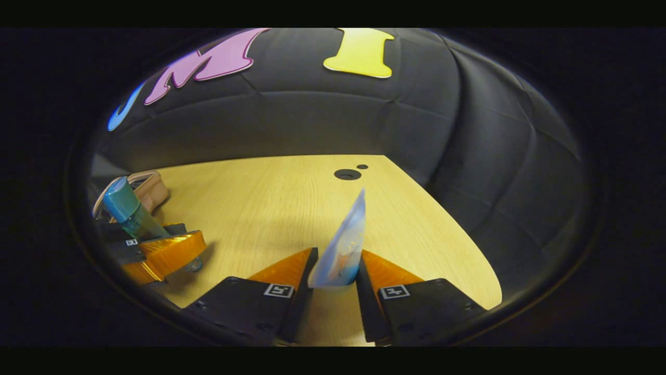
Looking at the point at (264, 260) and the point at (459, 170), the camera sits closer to the point at (264, 260).
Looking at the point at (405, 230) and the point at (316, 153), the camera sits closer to the point at (405, 230).
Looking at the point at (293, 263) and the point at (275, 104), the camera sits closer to the point at (293, 263).
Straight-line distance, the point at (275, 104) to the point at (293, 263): 37.7 centimetres.
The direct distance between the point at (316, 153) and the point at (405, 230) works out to 33.9 centimetres.
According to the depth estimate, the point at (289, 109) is 34.2 centimetres from the camera.
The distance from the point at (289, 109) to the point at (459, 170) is 56.3 centimetres.
